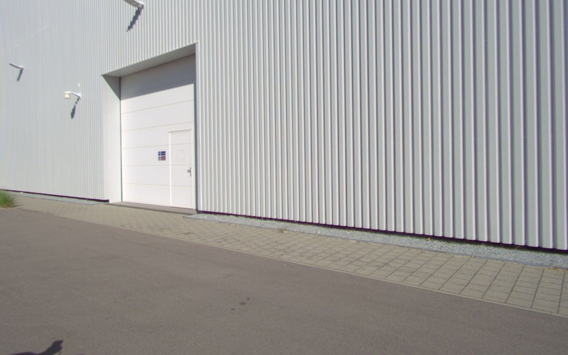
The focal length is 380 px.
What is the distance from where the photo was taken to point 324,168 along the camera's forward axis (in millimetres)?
7338

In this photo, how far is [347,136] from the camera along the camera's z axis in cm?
704

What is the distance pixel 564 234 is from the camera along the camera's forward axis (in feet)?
17.3

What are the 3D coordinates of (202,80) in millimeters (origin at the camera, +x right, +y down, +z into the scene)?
(-2059, -2377, 9268)

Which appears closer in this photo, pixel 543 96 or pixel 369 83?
pixel 543 96

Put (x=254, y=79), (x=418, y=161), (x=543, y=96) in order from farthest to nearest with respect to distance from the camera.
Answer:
(x=254, y=79) → (x=418, y=161) → (x=543, y=96)

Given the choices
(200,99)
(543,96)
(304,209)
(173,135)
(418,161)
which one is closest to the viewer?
(543,96)

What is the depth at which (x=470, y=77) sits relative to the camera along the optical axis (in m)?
5.81

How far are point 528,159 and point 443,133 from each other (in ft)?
3.69

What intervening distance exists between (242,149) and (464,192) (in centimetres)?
456

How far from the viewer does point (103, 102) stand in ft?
40.7

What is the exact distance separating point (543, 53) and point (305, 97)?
3.74 meters

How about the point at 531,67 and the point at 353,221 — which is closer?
the point at 531,67

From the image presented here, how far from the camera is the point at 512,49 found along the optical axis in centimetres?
546

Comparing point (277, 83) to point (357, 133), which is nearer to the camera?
point (357, 133)

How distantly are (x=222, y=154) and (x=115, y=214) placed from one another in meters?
3.69

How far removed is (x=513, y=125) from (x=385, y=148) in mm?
1825

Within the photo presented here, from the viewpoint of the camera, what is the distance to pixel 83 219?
30.4 ft

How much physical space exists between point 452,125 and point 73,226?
310 inches

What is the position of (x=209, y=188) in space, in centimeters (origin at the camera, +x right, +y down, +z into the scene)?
(-186, 26, 924)

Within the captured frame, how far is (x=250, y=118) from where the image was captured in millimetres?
8370

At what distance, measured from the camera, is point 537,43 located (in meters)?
5.30

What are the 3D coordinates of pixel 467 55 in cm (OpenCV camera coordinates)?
(274, -179, 589)
